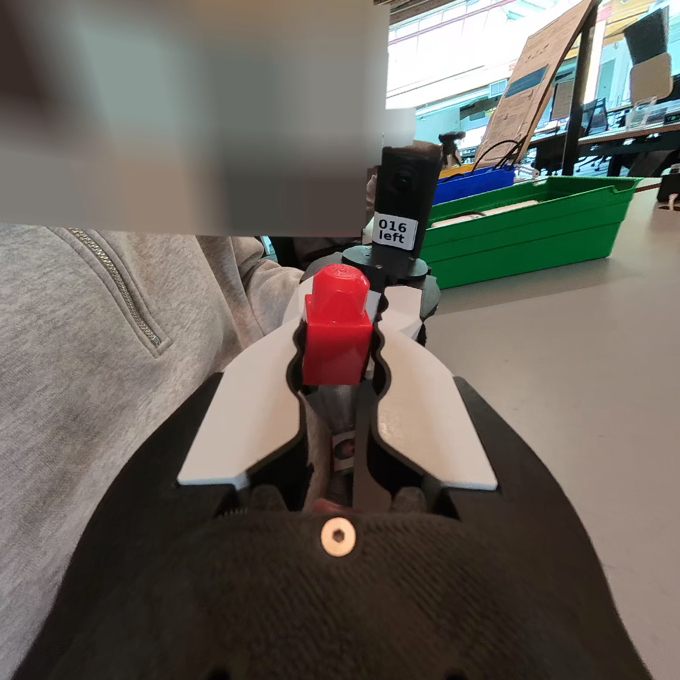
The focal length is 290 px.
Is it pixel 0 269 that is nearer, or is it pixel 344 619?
pixel 344 619

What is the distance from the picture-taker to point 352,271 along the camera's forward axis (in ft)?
0.432

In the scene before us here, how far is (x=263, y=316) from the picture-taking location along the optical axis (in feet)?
1.284

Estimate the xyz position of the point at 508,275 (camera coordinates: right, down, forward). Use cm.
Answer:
(26.4, -10.2, 44.7)

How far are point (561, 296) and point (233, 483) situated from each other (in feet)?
1.441

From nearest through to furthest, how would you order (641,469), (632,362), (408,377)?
(408,377) → (641,469) → (632,362)

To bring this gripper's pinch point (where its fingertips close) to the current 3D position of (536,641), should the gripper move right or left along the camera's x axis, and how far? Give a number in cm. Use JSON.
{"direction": "right", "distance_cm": 2.8}

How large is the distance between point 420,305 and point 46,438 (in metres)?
0.209

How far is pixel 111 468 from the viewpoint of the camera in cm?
15.7

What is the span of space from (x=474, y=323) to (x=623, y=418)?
0.577 feet

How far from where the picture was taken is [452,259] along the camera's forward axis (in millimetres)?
435

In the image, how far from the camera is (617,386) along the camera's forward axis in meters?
0.228

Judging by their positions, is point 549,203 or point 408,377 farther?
point 549,203

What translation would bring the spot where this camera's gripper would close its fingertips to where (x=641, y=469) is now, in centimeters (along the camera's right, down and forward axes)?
(18.4, 8.6, 2.8)

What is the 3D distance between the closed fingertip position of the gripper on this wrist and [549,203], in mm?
404

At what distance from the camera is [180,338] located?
226 millimetres

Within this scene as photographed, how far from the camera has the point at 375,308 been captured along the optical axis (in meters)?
0.233

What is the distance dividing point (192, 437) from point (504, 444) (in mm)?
80

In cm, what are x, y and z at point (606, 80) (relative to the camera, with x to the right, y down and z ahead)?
(433.0, -421.5, 462.9)

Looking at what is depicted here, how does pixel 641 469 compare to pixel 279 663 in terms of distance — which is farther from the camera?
pixel 641 469

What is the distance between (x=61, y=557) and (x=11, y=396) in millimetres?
77

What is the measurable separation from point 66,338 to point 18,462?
5.9cm

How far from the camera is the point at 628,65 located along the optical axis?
174.22 inches

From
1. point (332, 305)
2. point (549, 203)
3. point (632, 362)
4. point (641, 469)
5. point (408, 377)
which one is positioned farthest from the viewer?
point (549, 203)

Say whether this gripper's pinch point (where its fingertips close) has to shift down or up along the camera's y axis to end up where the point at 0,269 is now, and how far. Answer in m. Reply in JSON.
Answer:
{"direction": "up", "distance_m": 0.026}

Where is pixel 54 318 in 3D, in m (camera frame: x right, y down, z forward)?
(-0.146, -0.011, 0.146)

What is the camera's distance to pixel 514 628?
41 mm
